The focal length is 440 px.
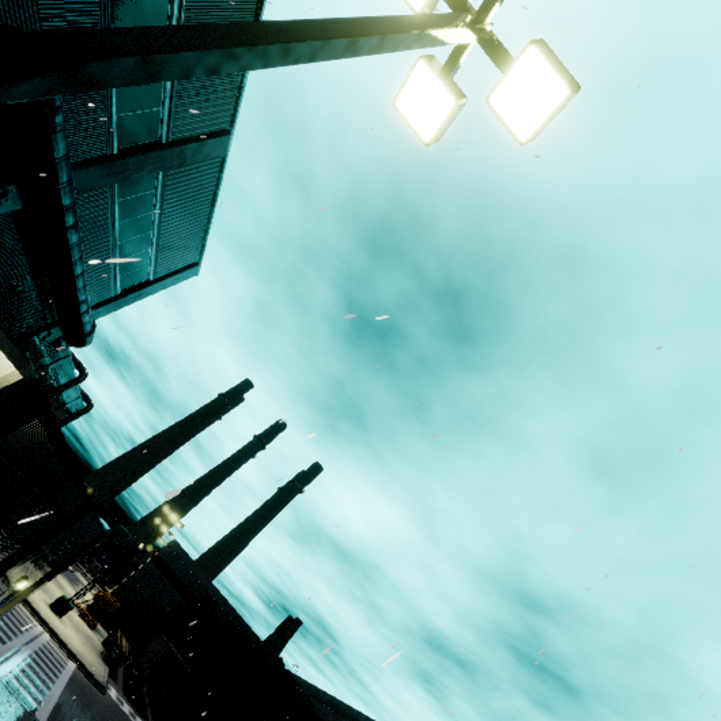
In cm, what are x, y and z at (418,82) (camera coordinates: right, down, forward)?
(70, -323, 518)

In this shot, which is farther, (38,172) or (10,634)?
(10,634)

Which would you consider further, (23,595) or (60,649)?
(60,649)

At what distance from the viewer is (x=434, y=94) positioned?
5119 millimetres

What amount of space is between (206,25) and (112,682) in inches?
1764

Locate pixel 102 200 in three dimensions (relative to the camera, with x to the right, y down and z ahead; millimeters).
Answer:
(-8212, -5092, 14697)

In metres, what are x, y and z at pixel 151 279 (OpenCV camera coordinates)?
(-9.53, -3.67, 20.82)

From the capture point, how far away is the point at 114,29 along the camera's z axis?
7.58 ft

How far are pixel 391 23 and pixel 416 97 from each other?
5.83ft

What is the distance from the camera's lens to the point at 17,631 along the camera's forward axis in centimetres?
2278

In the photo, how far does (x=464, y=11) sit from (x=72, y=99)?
427 inches

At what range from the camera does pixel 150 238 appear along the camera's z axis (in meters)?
18.4

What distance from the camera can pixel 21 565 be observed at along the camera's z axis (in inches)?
362

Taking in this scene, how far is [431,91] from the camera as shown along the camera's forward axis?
5.13m

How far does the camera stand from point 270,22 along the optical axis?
9.51 feet

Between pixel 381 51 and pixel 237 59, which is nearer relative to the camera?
pixel 237 59

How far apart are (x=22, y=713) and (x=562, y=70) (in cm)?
2288

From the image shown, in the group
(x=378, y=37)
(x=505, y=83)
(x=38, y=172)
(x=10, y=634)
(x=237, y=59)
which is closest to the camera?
(x=237, y=59)

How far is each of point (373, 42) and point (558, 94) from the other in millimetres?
2029

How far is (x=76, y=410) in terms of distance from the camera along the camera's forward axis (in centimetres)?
7372

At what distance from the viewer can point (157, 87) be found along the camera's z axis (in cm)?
1273

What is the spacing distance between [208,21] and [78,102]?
394 cm

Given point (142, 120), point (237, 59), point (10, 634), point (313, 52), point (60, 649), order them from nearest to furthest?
point (237, 59) → point (313, 52) → point (142, 120) → point (10, 634) → point (60, 649)
